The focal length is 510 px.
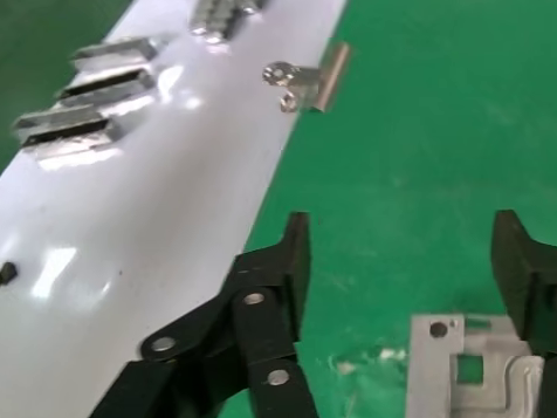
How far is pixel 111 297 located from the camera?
1.757 feet

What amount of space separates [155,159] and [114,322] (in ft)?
0.659

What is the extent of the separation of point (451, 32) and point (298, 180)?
0.555ft

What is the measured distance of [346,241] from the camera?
11.99 inches

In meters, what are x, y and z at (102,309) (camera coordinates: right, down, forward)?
(-0.168, 0.099, 0.532)

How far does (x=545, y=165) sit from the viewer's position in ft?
0.915

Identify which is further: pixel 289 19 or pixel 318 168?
pixel 289 19

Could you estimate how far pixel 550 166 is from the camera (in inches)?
10.90

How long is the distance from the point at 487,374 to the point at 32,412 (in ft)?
1.412

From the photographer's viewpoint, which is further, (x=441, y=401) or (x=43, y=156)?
(x=43, y=156)

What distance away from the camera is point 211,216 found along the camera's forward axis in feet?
1.789

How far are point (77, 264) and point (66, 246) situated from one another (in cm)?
3.5

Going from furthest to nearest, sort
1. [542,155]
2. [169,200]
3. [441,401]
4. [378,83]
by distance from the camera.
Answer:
[169,200] > [378,83] > [542,155] > [441,401]

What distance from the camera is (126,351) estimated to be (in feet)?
1.611

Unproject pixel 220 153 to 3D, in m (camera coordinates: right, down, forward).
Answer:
(-0.062, -0.062, 0.594)

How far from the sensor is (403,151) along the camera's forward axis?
0.327 meters

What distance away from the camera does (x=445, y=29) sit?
1.252 feet

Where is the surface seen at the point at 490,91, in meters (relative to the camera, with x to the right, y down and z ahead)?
(0.144, -0.080, 0.328)

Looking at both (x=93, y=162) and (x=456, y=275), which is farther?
(x=93, y=162)

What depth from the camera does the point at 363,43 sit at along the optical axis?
1.335ft

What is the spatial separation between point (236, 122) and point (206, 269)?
19.4 centimetres

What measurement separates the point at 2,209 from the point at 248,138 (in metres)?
0.327

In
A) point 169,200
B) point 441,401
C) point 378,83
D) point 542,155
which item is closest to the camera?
point 441,401
